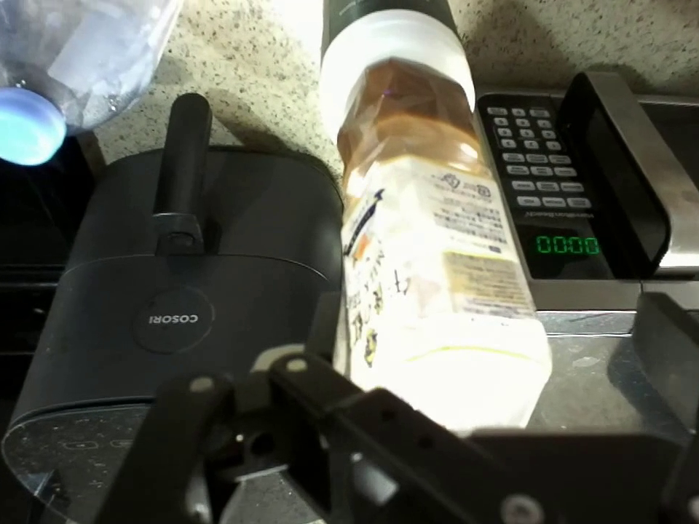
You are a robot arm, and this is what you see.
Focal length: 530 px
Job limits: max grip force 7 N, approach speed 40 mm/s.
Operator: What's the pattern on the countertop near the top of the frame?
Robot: It's a beige surface covered in small dark speckles.
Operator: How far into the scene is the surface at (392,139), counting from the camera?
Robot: Roughly 8.6 inches.
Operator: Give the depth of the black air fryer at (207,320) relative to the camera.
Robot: Roughly 16.4 inches.
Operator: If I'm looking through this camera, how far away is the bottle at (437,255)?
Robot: Roughly 7.1 inches.
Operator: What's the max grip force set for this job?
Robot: Max grip force is 7 N.
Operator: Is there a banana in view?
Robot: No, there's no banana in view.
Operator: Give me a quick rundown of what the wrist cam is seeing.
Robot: The view shows a kitchen counter, with a black COSORI appliance on the left and a microwave with a keypad on the right. A bottle with a white label and brown upper part is between them, near the dark gripper parts at the bottom. Part of a clear container with a blue cap shows at the top left.
